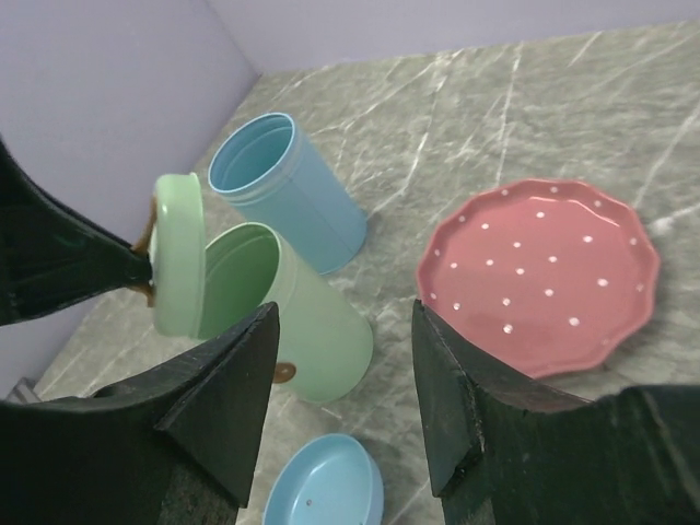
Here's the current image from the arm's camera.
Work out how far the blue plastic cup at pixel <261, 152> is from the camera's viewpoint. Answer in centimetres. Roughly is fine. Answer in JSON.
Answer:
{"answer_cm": 48}
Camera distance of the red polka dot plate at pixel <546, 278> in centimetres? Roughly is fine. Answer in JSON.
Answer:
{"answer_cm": 37}
